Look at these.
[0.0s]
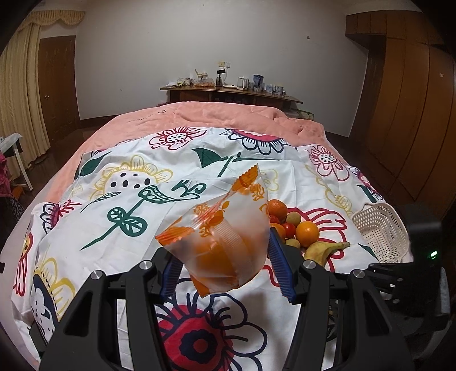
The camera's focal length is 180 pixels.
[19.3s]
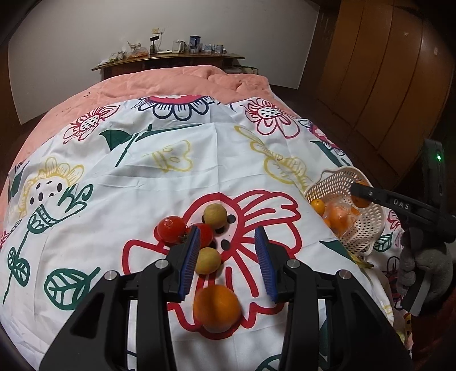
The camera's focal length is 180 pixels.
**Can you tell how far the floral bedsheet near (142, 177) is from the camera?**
21.6 cm.

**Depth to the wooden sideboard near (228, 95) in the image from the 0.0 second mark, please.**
224.7 cm.

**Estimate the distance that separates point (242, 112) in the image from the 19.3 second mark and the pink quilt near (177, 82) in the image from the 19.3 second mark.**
39.8 cm.

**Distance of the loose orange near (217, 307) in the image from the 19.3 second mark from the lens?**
10.7 cm.

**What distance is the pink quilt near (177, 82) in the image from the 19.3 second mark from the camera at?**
63.1 cm.

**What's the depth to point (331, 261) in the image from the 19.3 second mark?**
15.0 cm.

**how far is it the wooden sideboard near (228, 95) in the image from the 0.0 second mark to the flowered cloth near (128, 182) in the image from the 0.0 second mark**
224.8 cm.

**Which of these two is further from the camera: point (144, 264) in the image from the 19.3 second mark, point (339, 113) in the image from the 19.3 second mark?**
Point (339, 113) in the image from the 19.3 second mark.

